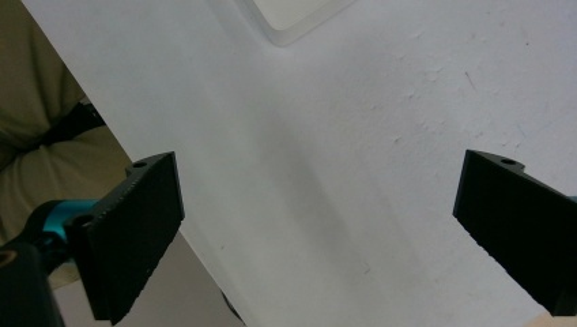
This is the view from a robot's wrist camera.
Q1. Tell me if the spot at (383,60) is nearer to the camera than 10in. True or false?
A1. true

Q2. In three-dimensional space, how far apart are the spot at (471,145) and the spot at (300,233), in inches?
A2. 5.5

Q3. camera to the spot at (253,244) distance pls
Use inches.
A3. 8.5

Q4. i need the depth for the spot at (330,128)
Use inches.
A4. 8.4

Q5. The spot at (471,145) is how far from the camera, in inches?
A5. 8.4

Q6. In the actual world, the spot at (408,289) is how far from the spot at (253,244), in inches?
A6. 4.7

